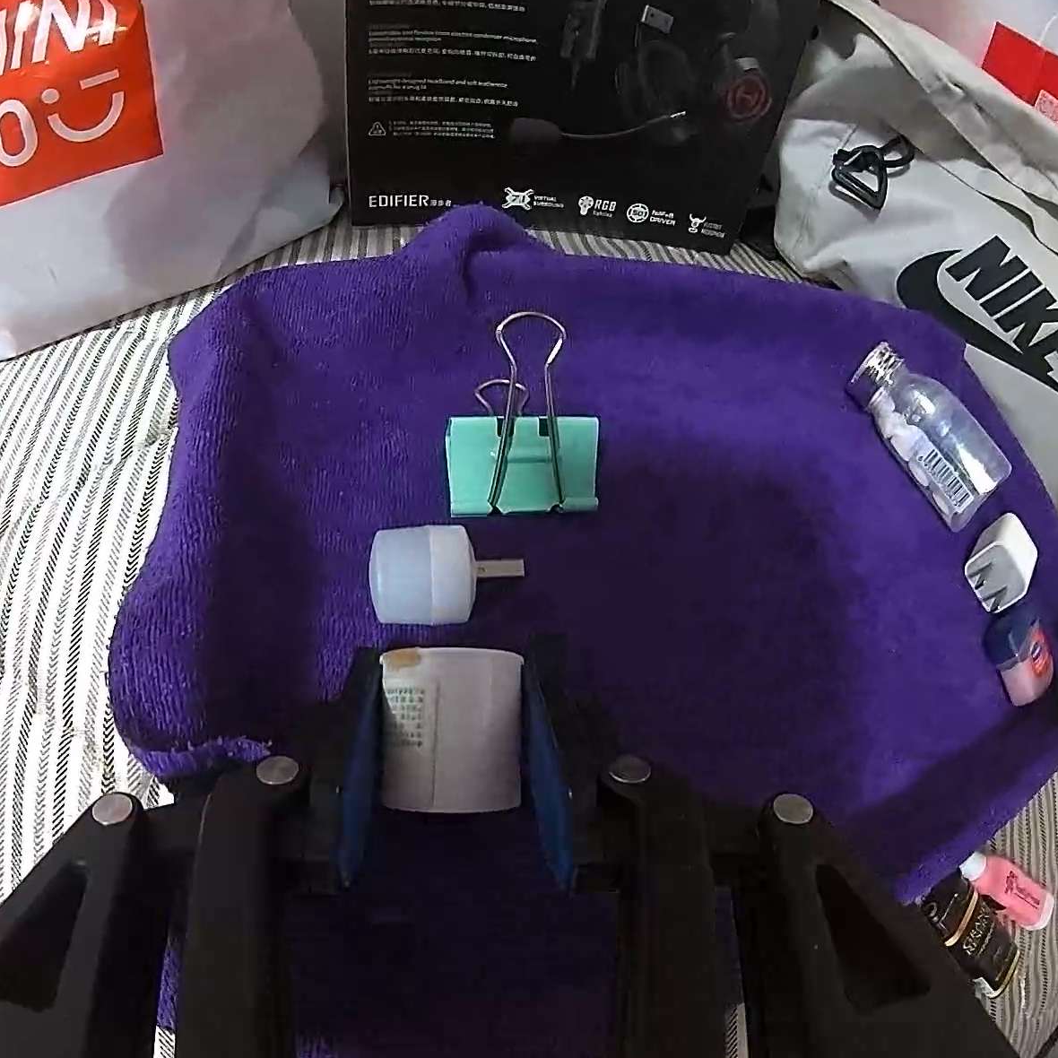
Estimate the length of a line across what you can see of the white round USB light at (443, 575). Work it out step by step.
Physical size: about 3.5 cm
Edge pixels: (368, 575), (522, 575)
Size in the image = 522 - 368 = 154 px
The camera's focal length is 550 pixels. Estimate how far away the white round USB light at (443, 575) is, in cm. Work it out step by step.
Depth = focal length * physical size / size in the image = 550 * 3.5 / 154 = 12.5 cm
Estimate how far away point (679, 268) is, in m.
0.17
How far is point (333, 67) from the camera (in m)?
0.17
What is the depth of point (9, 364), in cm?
18.9
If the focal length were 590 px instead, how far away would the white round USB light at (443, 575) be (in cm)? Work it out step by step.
Depth = focal length * physical size / size in the image = 590 * 3.5 / 154 = 13.4 cm
